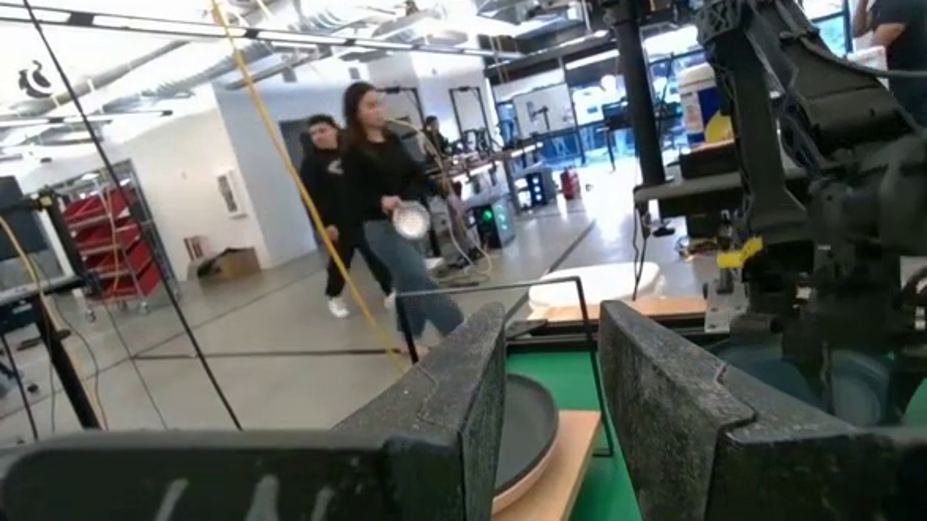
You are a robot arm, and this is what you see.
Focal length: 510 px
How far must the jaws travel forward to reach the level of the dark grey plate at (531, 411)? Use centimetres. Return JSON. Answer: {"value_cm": 27.2}
